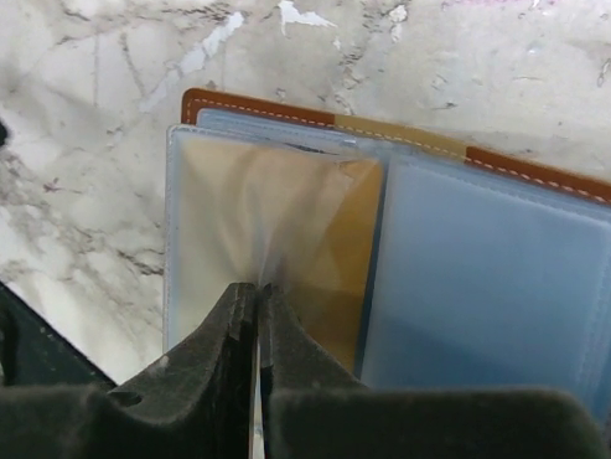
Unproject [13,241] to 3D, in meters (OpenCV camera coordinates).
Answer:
(-0.158, 0.006, 0.281)

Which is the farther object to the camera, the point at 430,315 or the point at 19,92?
the point at 19,92

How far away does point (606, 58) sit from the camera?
0.376 ft

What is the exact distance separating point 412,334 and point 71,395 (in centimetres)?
10.6

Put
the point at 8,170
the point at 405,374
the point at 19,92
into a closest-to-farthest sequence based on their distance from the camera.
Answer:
the point at 405,374 < the point at 19,92 < the point at 8,170

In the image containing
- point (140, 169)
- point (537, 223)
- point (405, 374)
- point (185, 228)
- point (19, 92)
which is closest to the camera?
point (537, 223)

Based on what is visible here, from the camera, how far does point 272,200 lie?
144 mm

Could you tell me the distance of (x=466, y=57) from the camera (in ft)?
0.43

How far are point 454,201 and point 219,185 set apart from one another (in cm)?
6.3

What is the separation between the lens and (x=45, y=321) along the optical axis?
10.98 inches

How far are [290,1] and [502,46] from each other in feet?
0.20

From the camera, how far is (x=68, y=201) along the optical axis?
24.2cm

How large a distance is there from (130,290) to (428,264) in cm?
14.6

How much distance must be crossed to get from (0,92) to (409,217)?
23.0 cm

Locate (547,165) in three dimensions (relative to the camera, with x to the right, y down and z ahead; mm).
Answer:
(55, -15, 125)

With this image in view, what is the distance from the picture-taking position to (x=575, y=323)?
10.6 cm

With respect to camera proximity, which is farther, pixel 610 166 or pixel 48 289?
pixel 48 289

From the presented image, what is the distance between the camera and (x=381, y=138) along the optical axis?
14.5 cm

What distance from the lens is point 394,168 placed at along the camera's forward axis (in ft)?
0.43

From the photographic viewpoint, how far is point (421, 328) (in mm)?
128

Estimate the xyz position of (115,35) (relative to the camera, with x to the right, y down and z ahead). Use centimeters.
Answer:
(-7.3, -7.4, 20.1)

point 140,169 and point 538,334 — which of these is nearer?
point 538,334

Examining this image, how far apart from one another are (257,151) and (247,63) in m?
0.04
